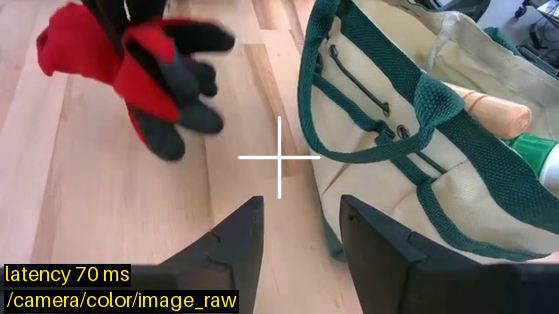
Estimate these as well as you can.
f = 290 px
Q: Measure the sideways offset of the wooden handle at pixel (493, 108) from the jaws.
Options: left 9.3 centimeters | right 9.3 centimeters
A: right 9.3 centimeters
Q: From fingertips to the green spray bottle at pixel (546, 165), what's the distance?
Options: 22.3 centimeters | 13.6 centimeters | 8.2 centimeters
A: 13.6 centimeters
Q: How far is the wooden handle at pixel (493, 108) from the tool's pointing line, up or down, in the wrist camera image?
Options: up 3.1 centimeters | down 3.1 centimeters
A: up 3.1 centimeters
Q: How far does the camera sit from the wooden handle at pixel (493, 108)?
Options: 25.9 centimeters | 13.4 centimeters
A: 13.4 centimeters
